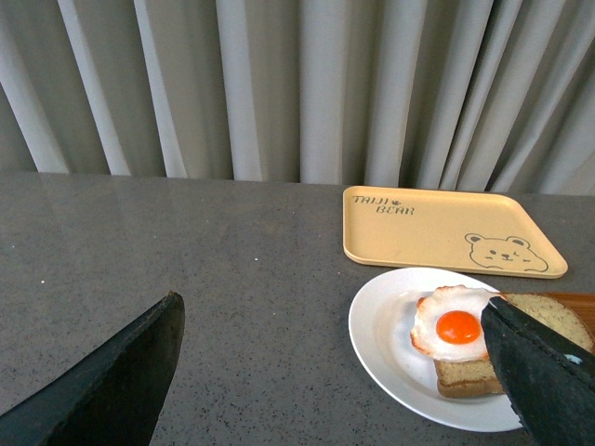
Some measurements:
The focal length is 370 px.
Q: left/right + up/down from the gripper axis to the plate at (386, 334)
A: 87 mm to the right / 228 mm down
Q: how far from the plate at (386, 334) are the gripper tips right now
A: 321 mm
